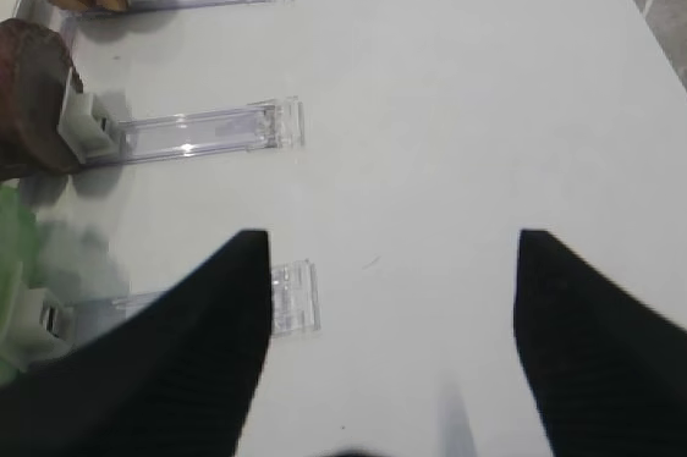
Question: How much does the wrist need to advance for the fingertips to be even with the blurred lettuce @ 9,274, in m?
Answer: 0.117

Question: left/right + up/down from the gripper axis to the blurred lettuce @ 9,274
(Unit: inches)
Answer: left 6.5, then down 3.1

